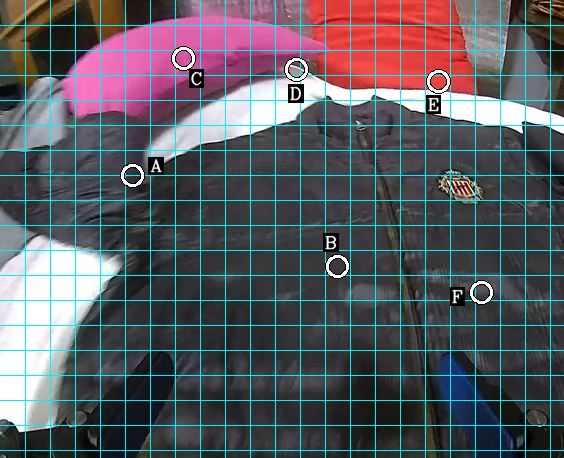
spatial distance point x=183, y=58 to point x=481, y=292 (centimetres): 42.5
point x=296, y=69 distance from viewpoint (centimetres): 53.7
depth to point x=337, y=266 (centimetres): 22.0
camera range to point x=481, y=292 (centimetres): 18.0
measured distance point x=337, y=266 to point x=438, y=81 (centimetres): 61.1
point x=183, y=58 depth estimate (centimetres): 36.0
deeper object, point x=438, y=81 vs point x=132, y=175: point x=438, y=81
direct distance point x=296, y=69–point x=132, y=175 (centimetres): 39.1
